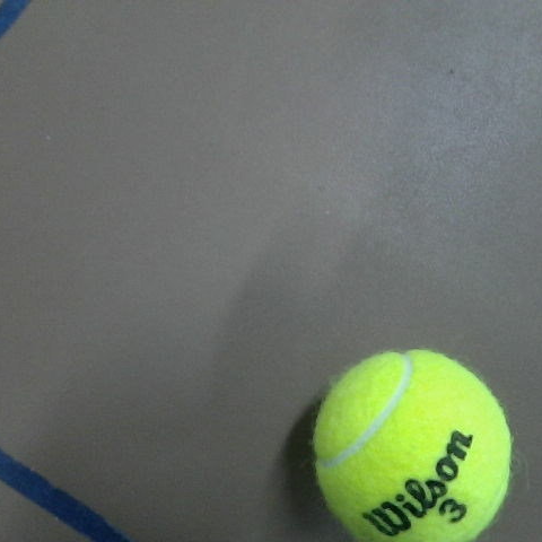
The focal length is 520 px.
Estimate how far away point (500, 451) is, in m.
0.165
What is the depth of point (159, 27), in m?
0.230
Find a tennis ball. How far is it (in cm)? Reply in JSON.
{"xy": [411, 443], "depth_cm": 15.7}
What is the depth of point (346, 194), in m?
0.228
